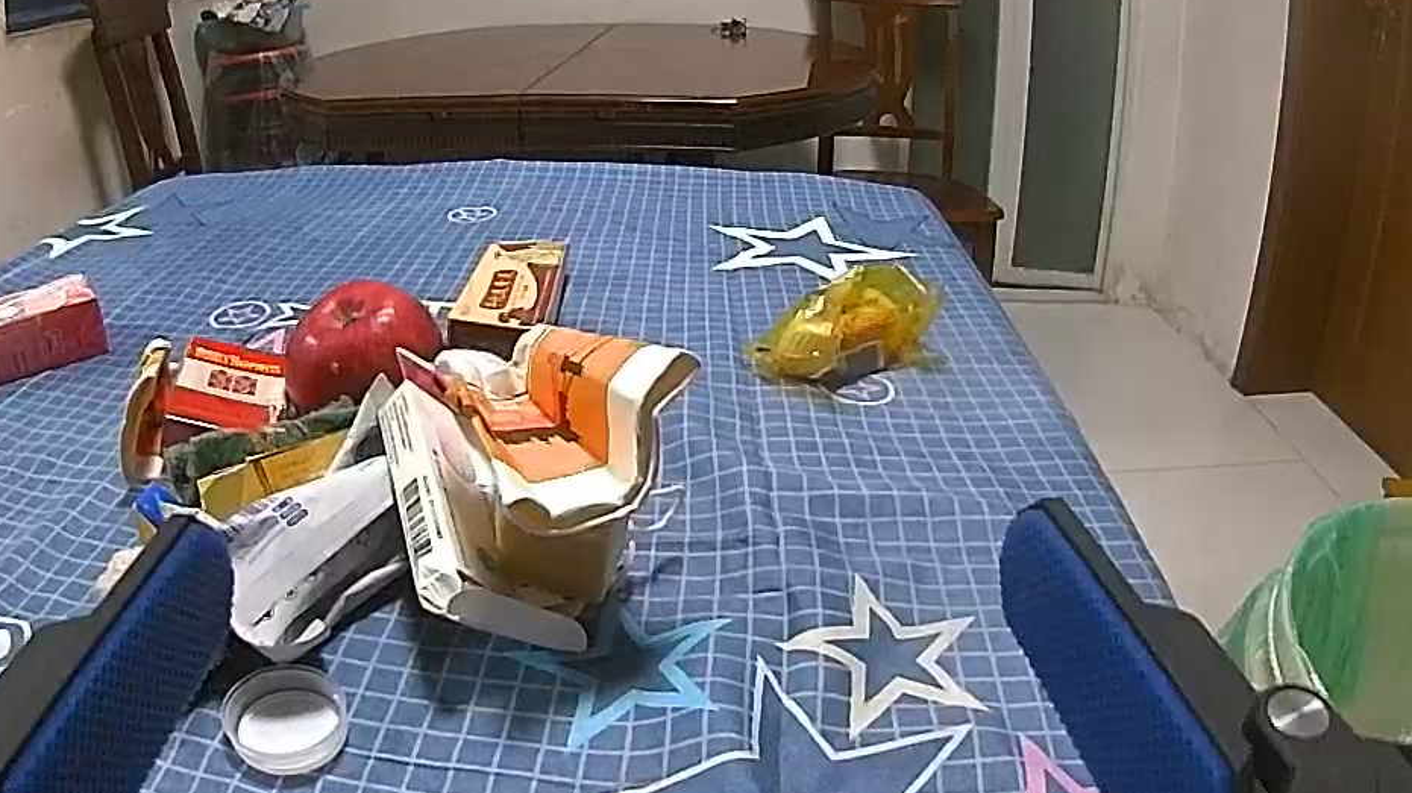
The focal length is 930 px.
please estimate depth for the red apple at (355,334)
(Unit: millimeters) Around 406 millimeters.
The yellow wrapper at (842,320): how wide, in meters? About 0.053 meters.
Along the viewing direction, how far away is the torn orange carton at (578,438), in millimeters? Estimated at 313 millimeters.
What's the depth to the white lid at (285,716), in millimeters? About 256 millimeters from the camera.
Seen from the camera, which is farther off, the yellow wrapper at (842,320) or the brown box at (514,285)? The brown box.
